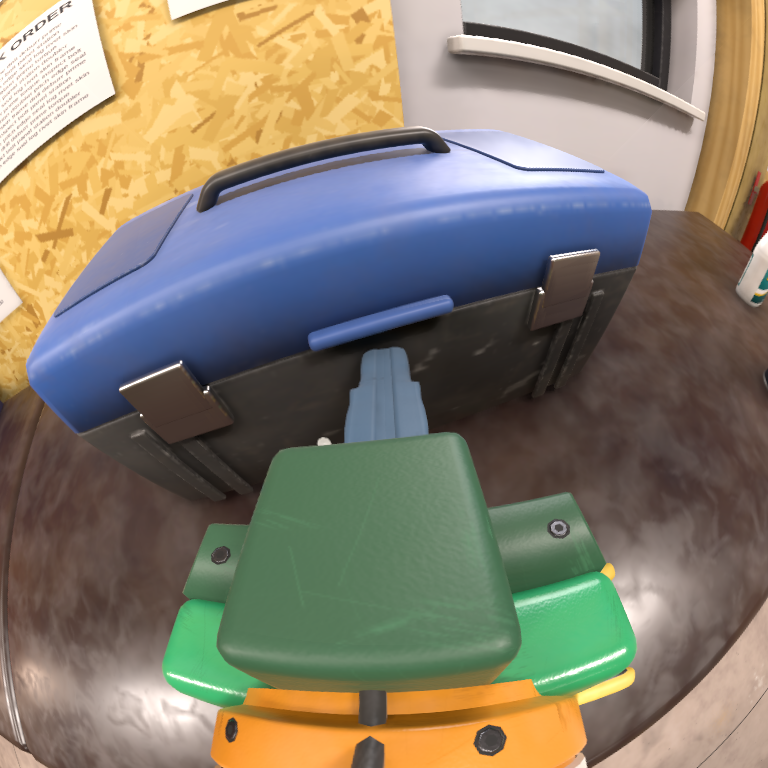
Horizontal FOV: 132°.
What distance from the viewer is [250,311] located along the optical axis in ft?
0.420

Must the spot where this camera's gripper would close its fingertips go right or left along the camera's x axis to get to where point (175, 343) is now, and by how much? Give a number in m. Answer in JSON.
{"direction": "left", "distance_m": 0.092}

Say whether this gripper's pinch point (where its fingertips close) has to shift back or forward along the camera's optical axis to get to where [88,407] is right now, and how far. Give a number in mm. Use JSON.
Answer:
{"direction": "back", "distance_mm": 41}

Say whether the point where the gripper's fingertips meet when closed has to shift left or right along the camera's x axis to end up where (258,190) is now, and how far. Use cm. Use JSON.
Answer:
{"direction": "left", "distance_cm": 7.7}

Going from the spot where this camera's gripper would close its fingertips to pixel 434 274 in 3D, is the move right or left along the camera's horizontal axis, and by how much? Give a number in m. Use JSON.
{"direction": "right", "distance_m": 0.022}

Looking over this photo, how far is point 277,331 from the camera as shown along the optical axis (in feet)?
0.457

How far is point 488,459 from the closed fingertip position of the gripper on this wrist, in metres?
0.126

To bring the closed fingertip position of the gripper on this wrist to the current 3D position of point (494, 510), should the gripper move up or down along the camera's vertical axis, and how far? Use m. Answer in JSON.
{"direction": "down", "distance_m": 0.035}

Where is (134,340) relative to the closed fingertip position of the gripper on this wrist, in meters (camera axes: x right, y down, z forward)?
(-0.109, -0.009, -0.053)

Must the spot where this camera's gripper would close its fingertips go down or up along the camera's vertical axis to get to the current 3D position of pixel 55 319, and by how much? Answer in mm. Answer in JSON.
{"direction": "up", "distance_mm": 26}

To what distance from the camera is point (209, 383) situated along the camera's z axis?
14.9 cm

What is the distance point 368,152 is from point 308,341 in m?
0.156

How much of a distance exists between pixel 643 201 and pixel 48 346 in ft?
1.124

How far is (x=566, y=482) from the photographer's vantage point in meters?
0.218

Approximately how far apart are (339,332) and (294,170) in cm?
13.6

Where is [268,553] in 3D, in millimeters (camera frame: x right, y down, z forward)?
(-14, 20, 34)

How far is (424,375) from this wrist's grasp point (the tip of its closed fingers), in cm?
3.8

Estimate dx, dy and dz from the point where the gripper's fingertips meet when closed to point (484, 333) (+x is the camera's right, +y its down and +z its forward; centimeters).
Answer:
(5.7, -1.9, 1.5)

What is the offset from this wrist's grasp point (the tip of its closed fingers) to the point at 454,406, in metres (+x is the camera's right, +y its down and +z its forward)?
(0.051, 0.027, 0.072)

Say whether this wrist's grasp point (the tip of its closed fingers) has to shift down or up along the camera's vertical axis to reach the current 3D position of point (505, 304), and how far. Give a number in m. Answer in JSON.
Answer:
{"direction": "up", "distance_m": 0.033}
